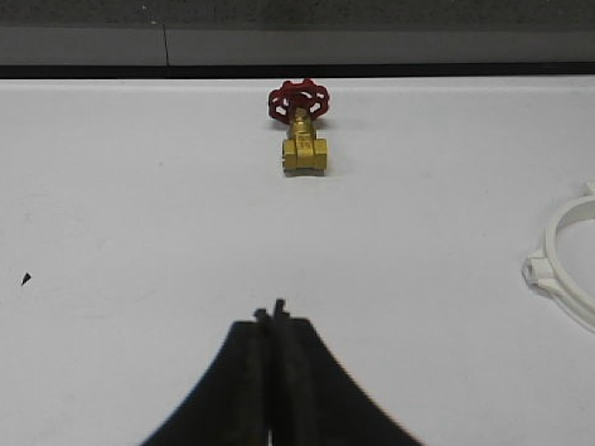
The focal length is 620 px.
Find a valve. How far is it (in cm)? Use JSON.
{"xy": [298, 102], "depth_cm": 50.8}
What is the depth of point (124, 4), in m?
0.517
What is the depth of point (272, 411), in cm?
10.8
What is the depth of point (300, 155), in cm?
48.0
